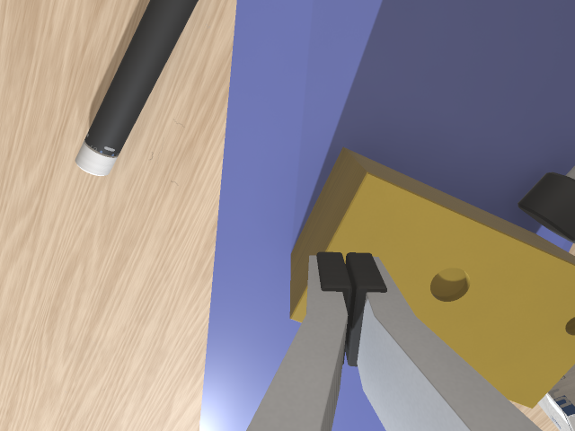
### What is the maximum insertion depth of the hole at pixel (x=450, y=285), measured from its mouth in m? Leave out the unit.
0.003

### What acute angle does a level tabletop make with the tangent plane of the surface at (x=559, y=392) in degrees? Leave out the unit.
90

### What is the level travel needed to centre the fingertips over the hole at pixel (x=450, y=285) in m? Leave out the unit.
0.051

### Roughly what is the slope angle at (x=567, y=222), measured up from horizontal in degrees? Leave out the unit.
0

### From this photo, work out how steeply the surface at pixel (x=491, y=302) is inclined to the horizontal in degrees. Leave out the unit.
0

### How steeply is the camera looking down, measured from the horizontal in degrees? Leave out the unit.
70

